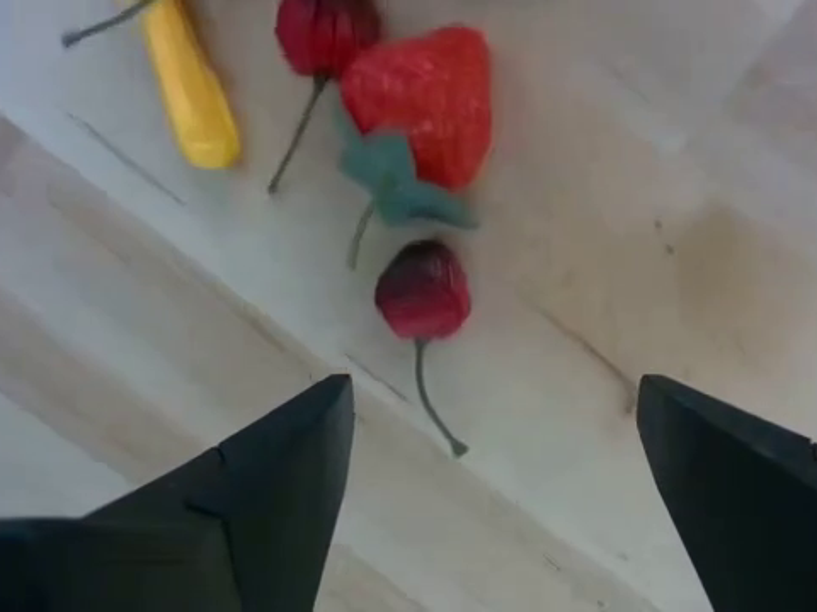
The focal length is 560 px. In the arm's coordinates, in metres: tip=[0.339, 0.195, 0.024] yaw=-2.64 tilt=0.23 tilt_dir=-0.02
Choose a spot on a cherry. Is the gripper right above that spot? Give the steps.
Cherry: at (422, 291)
Spot straight below the gripper: (524, 350)
Offset right in the picture ≈ -0.021 m
Offset up in the picture ≈ 0.018 m
Picture right, in the arm's axes = (cos(yaw), sin(yaw)) = (cos(-2.64), sin(-2.64)) = (-0.877, -0.481)
Picture up, in the arm's axes = (-sin(yaw), cos(yaw)) = (0.481, -0.877)
Move = offset right × picture right + offset up × picture up = -0.021 × (-0.877, -0.481) + 0.018 × (0.481, -0.877) = (0.027, -0.006) m
New position = tip + move = (0.339, 0.195) + (0.027, -0.006) = (0.366, 0.189) m
Length of the move = √(0.027² + (-0.006)²) = 0.028 m
Lined up (within 0.02 m)? 0.028 ≥ 0.02, so no
